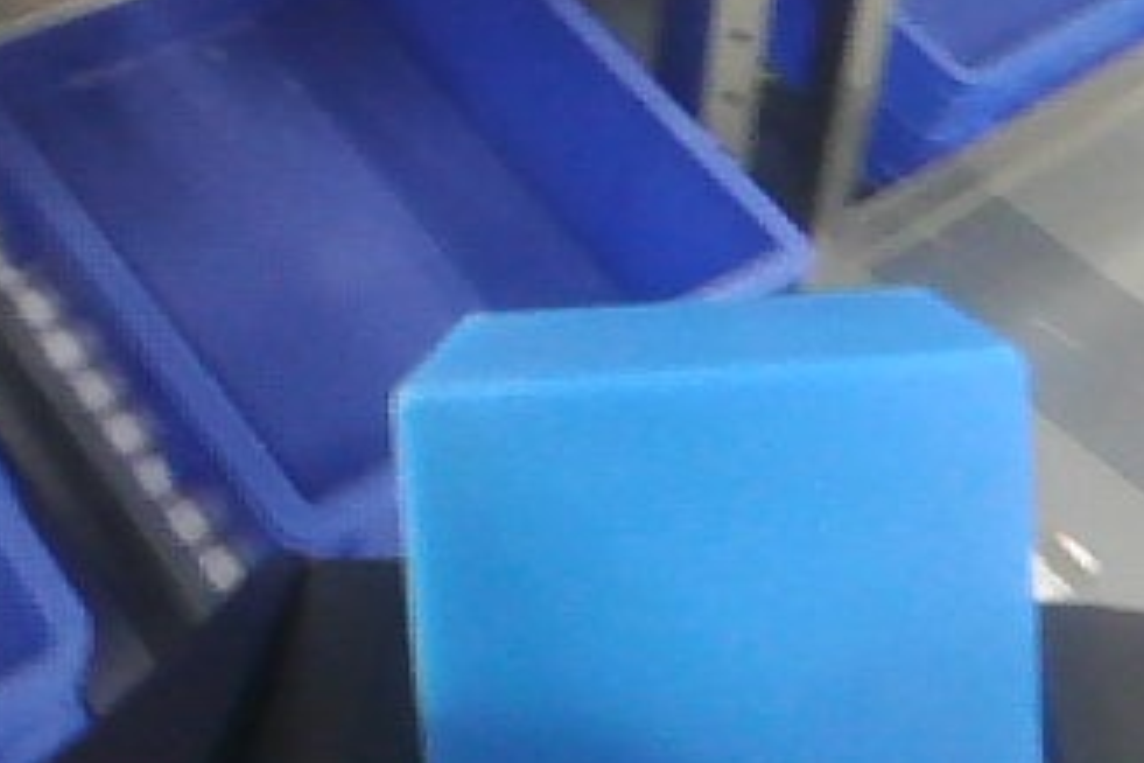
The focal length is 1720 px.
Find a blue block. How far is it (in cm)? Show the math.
Location: (725, 540)
Edge pixels: (417, 650), (1032, 613)
Size in pixels = sqrt((1032 - 417)**2 + (650 - 613)**2) = 616 px
Physical size ~ 3.5 cm
Depth = focal length * physical size / size in pixels = 1720 * 3.5 / 616 = 9.8 cm
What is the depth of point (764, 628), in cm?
9.9
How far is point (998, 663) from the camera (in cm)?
10.0
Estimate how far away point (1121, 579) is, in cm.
147.7
